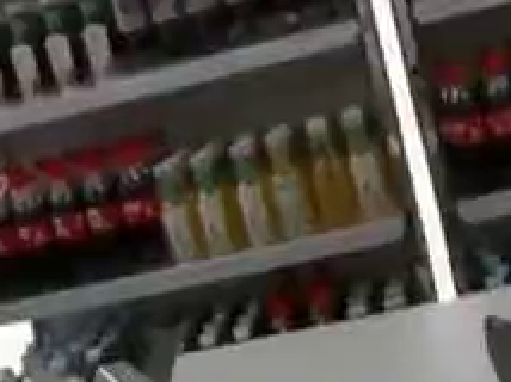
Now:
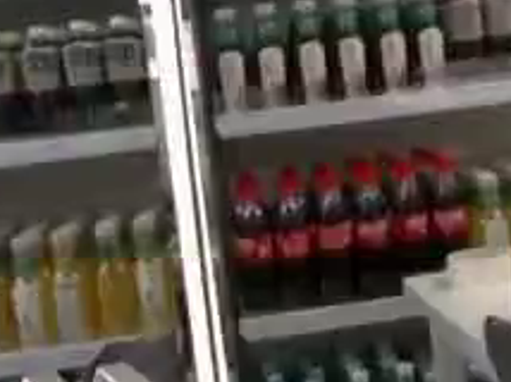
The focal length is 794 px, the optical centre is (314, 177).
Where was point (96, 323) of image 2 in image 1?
[317, 219]
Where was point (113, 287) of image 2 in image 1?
[330, 183]
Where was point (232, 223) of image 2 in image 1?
[441, 108]
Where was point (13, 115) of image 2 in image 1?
[217, 28]
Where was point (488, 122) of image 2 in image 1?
out of view
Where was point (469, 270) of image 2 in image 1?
out of view
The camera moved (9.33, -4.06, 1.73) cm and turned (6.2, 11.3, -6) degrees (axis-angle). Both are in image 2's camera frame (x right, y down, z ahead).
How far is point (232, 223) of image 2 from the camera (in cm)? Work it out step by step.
Match in image 1: (441, 108)
Lens distortion: small
Without the rotation = (441, 108) rotated by (-6.2, -11.3, 6) degrees = (285, 200)
Shift in x = 285 - 232 = 53 px
Pixels from centre = 285 - 314 = -29 px
Depth = (focal length * move right - pixels from centre * move ahead) / shift = (794 * 9.33 - (-29) * 1.73) / 53 = (7408.02 - (-50.17)) / 53 = 7458.19 / 53 = 140.7 cm
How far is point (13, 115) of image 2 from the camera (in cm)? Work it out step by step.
Match in image 1: (217, 28)
Lens distortion: small
Without the rotation = (217, 28) rotated by (-6.2, -11.3, 6) degrees = (67, 93)
Shift in x = 67 - 13 = 54 px
Pixels from centre = 67 - 314 = -247 px
Depth = (focal length * move right - pixels from centre * move ahead) / shift = (794 * 9.33 - (-247) * 1.73) / 54 = (7408.02 - (-427.31)) / 54 = 7835.33 / 54 = 145.1 cm
